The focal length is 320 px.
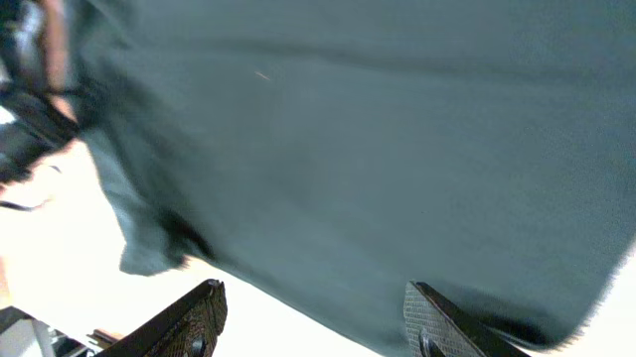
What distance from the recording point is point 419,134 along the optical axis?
0.254 metres

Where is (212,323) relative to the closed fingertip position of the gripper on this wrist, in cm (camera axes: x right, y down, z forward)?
(-2.7, 0.4, -1.0)

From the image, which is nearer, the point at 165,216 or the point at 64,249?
the point at 165,216

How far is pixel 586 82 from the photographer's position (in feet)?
0.653

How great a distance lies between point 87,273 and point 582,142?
71.8cm

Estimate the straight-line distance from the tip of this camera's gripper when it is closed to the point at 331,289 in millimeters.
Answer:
247

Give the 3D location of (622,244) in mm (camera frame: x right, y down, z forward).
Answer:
(200, 44, 208)

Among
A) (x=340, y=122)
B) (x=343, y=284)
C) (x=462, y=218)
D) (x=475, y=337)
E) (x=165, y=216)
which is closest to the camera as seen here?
(x=475, y=337)

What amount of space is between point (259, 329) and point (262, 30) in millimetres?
338

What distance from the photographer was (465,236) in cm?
25.4

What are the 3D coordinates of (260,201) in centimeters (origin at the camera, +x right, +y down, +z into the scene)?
(-5.8, 2.6, 34.7)

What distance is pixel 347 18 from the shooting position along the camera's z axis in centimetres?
26.0

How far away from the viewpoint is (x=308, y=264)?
335 millimetres

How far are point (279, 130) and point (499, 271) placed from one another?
22.4 cm

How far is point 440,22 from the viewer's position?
9.05 inches

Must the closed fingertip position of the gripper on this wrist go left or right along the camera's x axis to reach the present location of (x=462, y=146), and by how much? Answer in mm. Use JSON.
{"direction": "right", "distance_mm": 111}

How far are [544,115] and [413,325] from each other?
0.195m

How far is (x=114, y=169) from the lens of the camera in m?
0.464

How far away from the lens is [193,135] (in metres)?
0.373

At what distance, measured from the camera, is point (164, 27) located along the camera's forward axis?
0.358m

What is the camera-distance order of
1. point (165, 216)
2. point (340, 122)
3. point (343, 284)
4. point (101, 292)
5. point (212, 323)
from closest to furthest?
1. point (212, 323)
2. point (340, 122)
3. point (343, 284)
4. point (165, 216)
5. point (101, 292)

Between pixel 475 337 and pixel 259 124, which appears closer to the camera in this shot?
pixel 475 337

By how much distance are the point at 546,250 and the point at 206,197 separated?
0.336 metres

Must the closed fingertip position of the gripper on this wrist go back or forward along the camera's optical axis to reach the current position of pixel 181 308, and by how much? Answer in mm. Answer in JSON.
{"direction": "back", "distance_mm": 24}

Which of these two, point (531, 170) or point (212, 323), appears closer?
point (212, 323)

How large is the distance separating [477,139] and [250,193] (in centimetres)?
22.6

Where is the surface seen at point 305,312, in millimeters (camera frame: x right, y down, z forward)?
(-10, 149, 352)
